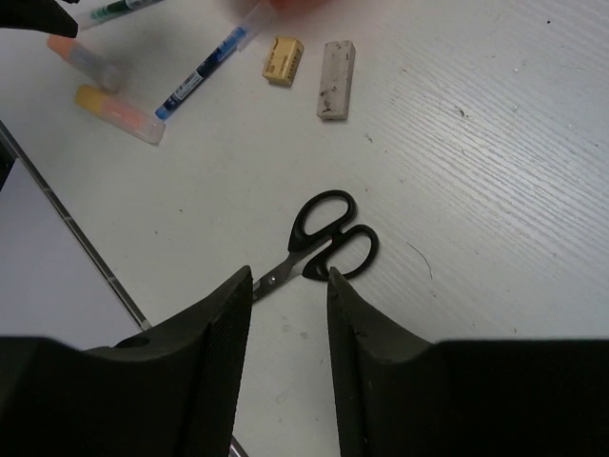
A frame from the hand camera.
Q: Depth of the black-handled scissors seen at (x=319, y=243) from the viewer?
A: About 0.270 m.
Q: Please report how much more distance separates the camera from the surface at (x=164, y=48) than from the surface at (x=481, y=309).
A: 0.126 m, approximately.
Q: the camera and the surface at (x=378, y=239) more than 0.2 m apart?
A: Yes.
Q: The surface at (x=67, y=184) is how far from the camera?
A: The depth is 0.406 m.
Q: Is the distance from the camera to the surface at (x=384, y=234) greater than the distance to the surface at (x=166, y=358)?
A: Yes.
